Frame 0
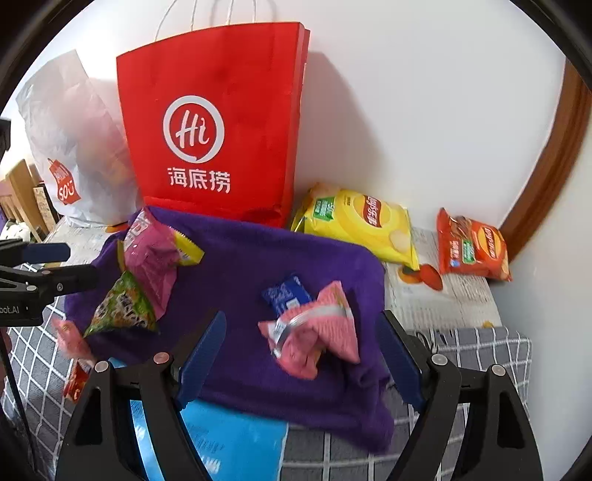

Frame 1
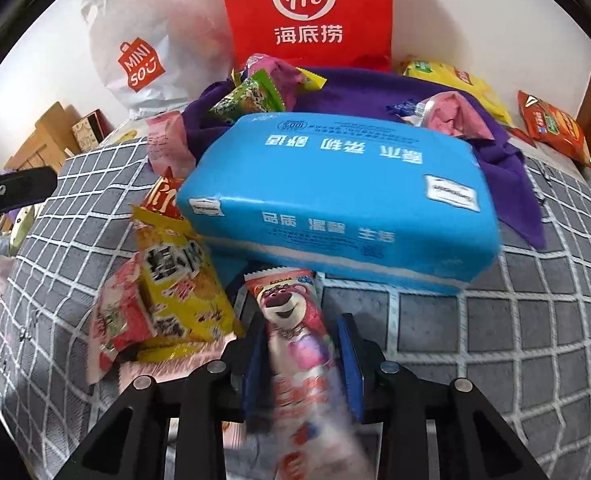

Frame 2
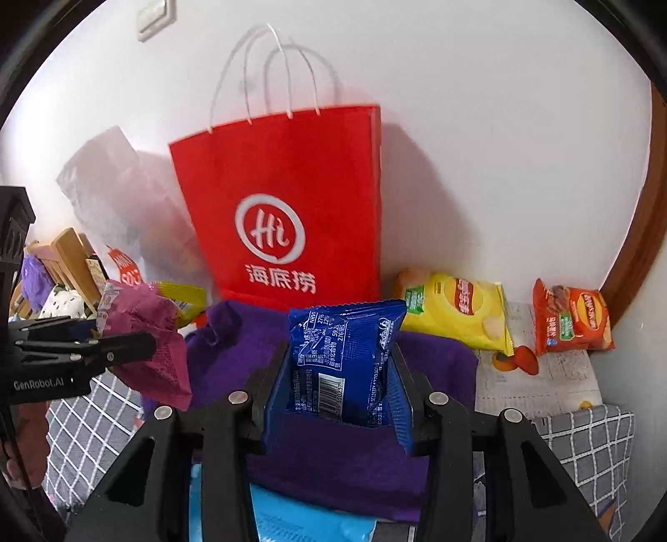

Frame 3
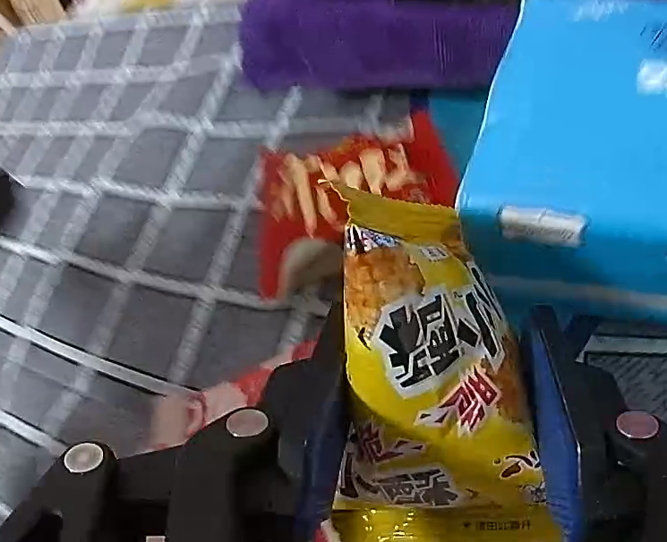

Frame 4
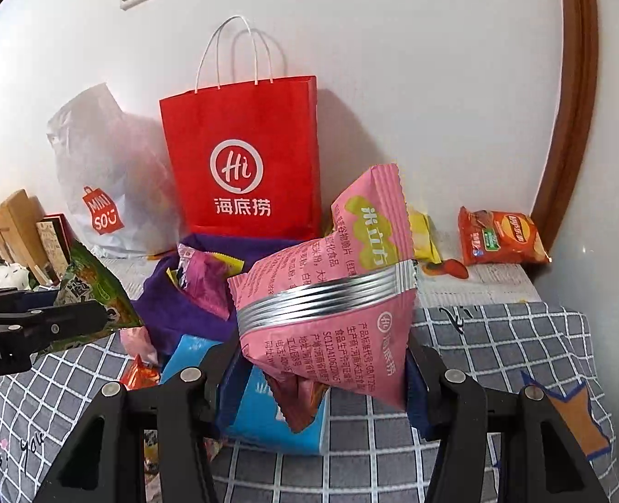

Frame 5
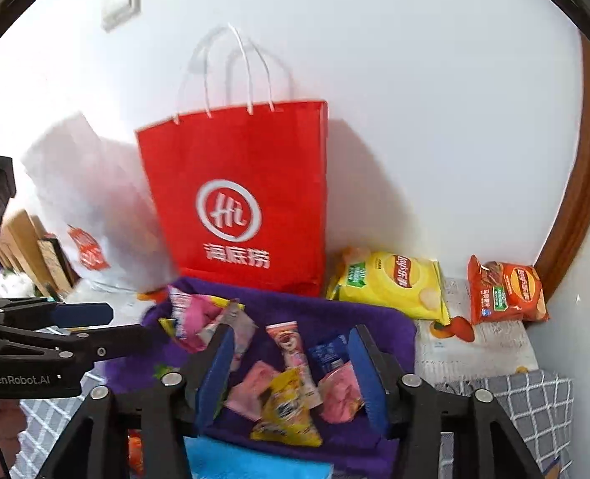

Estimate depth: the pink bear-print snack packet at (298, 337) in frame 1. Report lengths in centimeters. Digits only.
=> 9.8
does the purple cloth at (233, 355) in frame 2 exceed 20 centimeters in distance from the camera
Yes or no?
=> yes
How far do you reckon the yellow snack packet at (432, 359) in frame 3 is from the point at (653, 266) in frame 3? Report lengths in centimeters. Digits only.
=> 5.8
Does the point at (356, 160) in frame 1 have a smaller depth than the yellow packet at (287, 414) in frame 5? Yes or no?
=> yes
